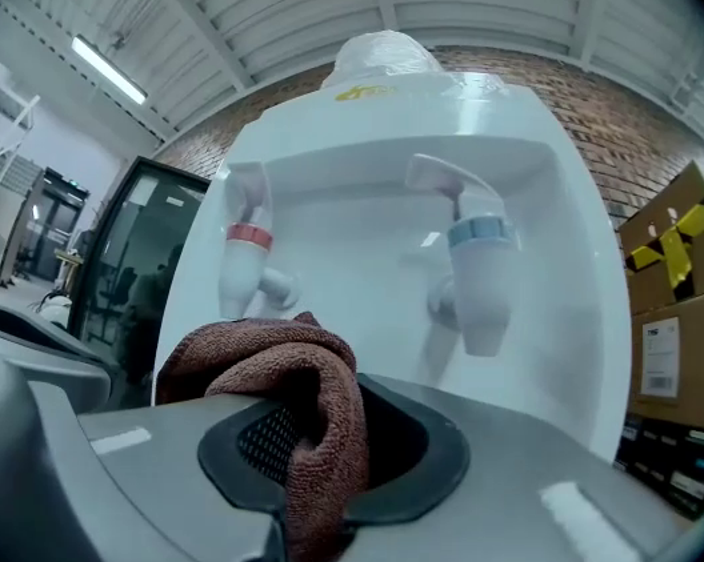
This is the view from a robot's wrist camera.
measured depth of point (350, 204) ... 13.9 cm
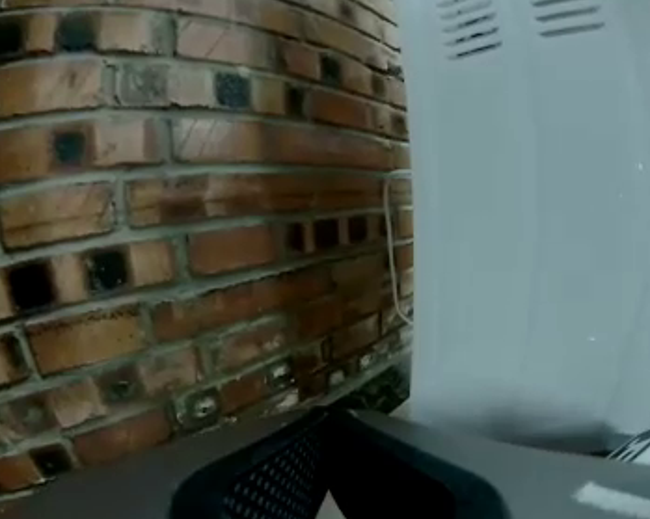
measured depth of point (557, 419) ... 18.5 cm
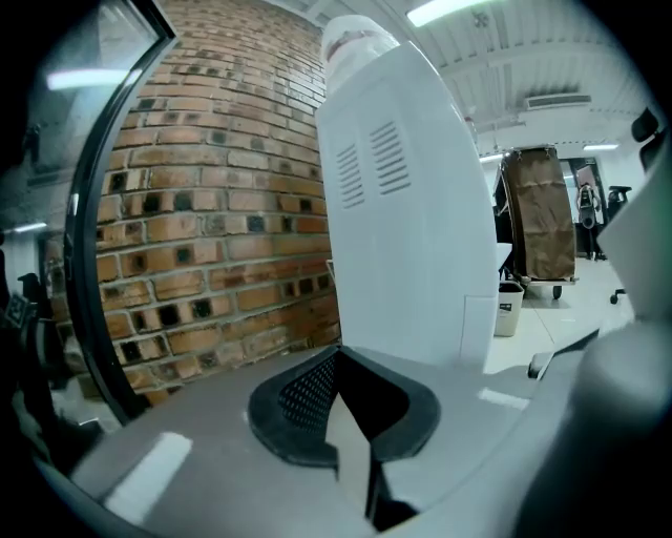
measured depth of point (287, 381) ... 6.1 cm
